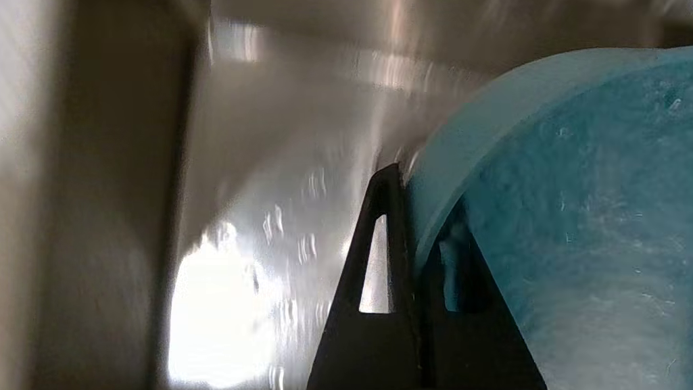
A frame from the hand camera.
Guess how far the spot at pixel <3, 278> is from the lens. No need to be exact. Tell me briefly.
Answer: Close to 19 centimetres.
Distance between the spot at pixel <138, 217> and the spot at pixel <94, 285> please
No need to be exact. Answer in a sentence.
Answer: It comes to 7 centimetres.
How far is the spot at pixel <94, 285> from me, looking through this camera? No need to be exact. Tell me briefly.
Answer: About 25 centimetres from the camera.
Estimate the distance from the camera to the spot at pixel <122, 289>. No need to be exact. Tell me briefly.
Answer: 30 centimetres, roughly.
